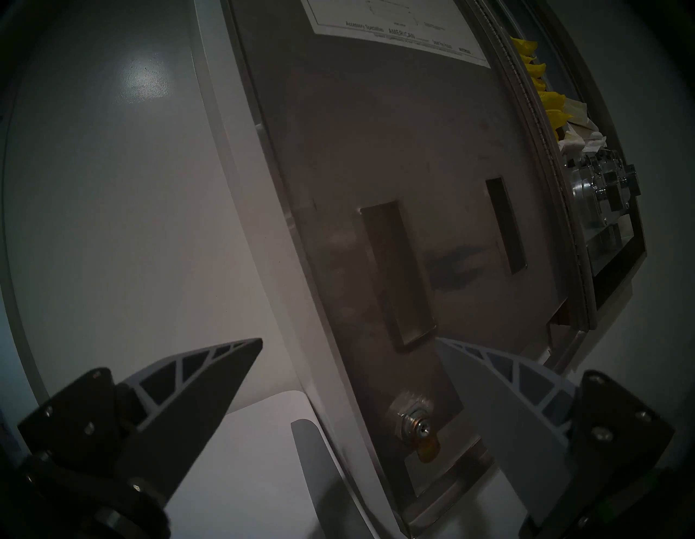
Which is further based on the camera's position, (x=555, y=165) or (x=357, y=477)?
(x=555, y=165)

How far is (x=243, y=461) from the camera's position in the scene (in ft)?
0.918

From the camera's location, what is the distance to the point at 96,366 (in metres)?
0.352

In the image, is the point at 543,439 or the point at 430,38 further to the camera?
the point at 430,38

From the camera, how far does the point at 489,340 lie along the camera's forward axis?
188 mm

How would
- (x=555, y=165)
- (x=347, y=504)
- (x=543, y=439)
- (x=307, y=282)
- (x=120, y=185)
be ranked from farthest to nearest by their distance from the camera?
(x=120, y=185) → (x=555, y=165) → (x=347, y=504) → (x=307, y=282) → (x=543, y=439)

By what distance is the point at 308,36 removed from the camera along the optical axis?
0.455 ft

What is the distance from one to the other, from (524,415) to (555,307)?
250 mm

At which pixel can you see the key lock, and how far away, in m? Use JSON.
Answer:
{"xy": [415, 427], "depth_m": 0.144}

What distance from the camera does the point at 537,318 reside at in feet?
0.739

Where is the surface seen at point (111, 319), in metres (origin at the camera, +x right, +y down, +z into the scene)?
(-0.380, 0.079, 0.369)

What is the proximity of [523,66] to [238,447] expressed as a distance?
574 millimetres

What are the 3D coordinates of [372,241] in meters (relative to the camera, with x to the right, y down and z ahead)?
(0.015, -0.016, 0.146)

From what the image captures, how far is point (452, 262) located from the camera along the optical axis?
0.575 feet

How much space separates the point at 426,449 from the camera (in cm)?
14.1

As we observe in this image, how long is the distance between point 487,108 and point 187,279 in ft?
1.543

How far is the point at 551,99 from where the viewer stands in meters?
0.270

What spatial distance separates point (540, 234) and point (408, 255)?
176mm
